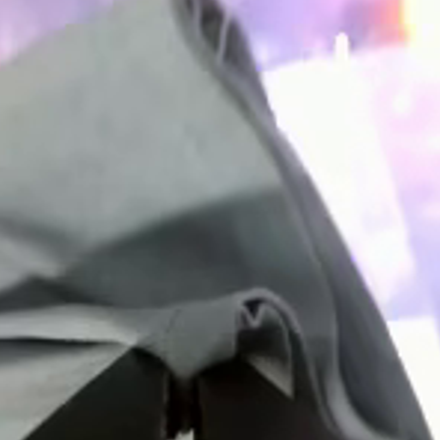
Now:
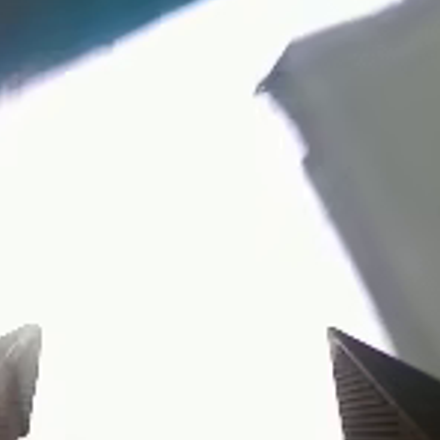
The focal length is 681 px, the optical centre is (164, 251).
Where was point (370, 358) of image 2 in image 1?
on the gripper
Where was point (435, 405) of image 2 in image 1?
on the gripper
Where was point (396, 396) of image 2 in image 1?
on the gripper
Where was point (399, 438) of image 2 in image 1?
on the gripper
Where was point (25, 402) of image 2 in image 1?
on the gripper
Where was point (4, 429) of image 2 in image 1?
on the gripper
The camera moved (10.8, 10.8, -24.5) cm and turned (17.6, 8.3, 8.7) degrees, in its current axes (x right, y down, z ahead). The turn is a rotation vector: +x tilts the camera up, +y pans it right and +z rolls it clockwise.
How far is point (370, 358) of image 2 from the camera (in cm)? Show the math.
Match in image 1: it moves with the camera, so can't triangulate
Estimated depth ≈ 14.3 cm
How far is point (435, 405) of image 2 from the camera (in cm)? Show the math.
Match in image 1: it moves with the camera, so can't triangulate
Estimated depth ≈ 11.9 cm
